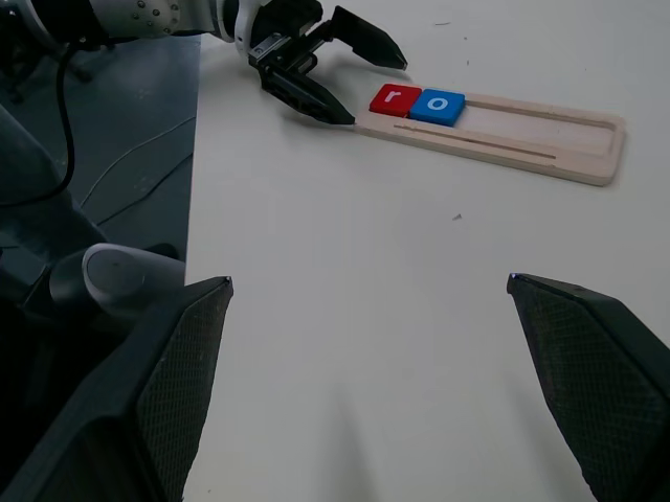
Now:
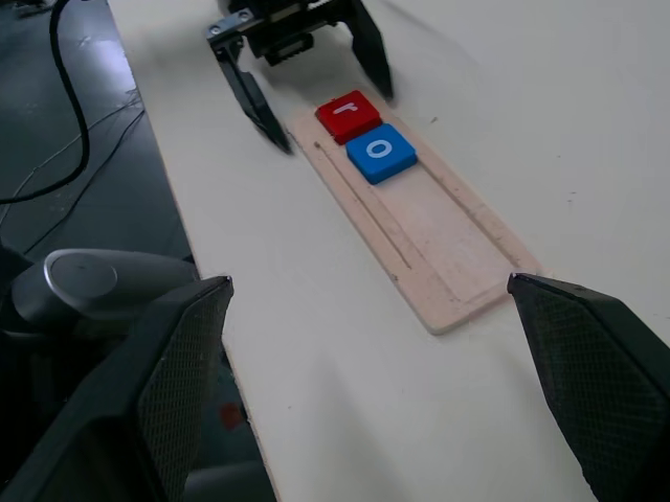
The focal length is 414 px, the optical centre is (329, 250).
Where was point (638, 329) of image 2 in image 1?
on the gripper
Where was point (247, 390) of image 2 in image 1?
hidden
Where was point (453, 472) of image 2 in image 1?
out of view
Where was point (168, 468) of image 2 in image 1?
on the gripper
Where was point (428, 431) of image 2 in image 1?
out of view
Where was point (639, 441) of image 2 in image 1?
on the gripper
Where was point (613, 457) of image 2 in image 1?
on the gripper
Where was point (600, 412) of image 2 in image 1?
on the gripper
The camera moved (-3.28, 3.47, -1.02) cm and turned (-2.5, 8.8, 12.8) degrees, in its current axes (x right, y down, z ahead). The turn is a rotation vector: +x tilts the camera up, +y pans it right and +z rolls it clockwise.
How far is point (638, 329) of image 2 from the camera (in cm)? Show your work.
Match in image 1: it moves with the camera, so can't triangulate
Estimated depth ~ 6.8 cm
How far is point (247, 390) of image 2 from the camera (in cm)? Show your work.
Match in image 1: hidden, so can't triangulate
Estimated depth ~ 17.2 cm
